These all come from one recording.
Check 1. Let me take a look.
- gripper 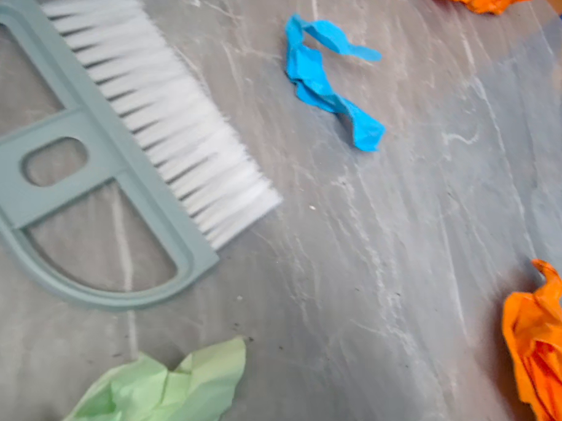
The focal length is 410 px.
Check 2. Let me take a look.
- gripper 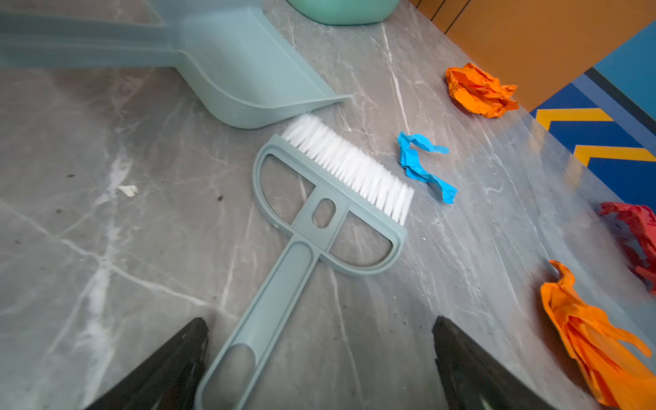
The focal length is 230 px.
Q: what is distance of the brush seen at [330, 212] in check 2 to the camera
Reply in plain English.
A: That's 15.1 cm.
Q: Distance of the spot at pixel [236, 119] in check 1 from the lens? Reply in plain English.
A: Approximately 17.3 cm.
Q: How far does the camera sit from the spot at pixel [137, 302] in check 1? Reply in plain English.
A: 12.2 cm.
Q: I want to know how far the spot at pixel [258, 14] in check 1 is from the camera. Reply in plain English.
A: That's 20.4 cm.
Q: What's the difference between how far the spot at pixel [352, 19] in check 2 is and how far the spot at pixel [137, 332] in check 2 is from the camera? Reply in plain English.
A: Something like 17.8 cm.
